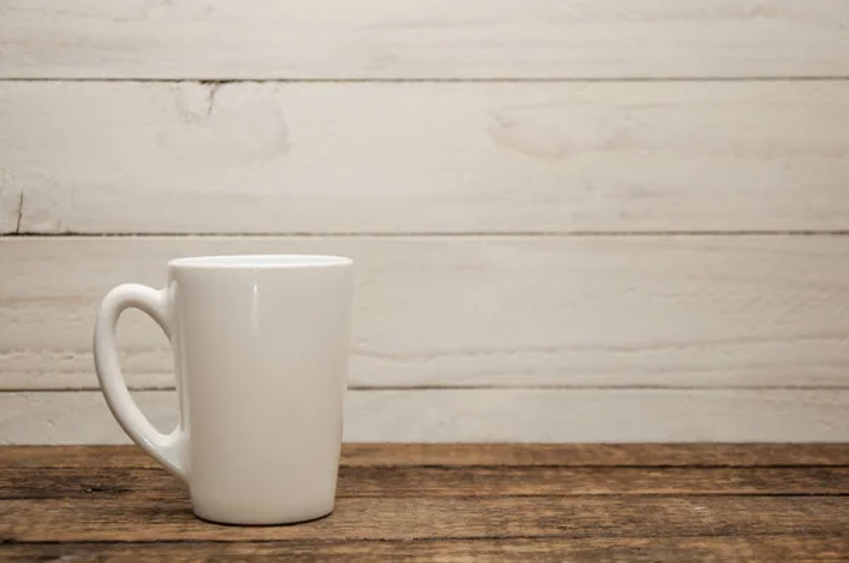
**Question:** From this photo, how wide is the mug handle? [inches]
**Answer:** About 1.4 inches

**Question:** length the mug rim please
[inches]
**Answer:** About 3.4 inches

**Question:** Along its longest axis, how long is the mug handle? [inches]
**Answer:** About 3.4 inches

**Question:** If you measured straight from the mug handle seen at (115, 376) to the ceramic mug seen at (244, 382) with a ruler, what would you get? [inches]
**Answer:** About 2.5 inches

